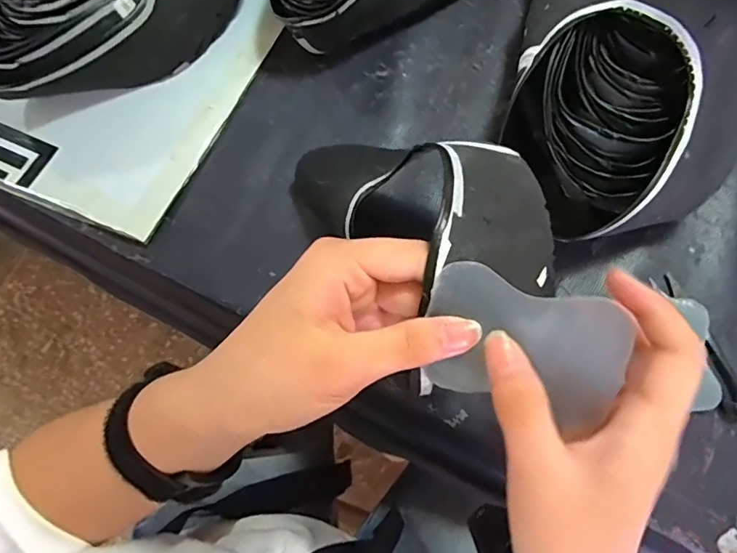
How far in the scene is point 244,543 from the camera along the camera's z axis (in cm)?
41.7

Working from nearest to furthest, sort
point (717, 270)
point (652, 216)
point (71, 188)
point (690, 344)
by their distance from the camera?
point (690, 344), point (652, 216), point (717, 270), point (71, 188)

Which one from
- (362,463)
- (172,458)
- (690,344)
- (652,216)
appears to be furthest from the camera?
(362,463)

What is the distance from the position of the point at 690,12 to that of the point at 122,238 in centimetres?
42.6

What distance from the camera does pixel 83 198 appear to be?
405 mm

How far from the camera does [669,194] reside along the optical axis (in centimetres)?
30.8

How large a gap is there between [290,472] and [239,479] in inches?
2.01

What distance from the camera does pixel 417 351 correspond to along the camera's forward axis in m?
0.195

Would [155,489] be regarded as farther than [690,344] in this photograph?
Yes

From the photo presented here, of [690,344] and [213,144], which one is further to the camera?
[213,144]

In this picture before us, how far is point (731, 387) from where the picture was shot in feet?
1.086

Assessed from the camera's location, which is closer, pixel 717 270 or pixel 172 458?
pixel 172 458

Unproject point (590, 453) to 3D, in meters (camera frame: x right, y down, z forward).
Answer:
(0.085, 0.066, 0.190)

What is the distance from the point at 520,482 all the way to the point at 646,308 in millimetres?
86

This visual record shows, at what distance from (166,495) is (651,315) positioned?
0.237 metres

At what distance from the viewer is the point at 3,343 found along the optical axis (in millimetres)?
1198

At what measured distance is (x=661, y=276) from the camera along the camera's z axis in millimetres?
355

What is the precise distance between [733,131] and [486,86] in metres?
0.183

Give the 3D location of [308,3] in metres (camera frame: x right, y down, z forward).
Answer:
(-0.045, -0.210, 0.367)

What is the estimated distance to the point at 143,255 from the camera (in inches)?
15.69

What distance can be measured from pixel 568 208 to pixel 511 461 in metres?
0.242

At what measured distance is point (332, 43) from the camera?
0.409 metres

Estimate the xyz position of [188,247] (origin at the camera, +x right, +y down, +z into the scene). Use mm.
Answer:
(-136, -25, 392)
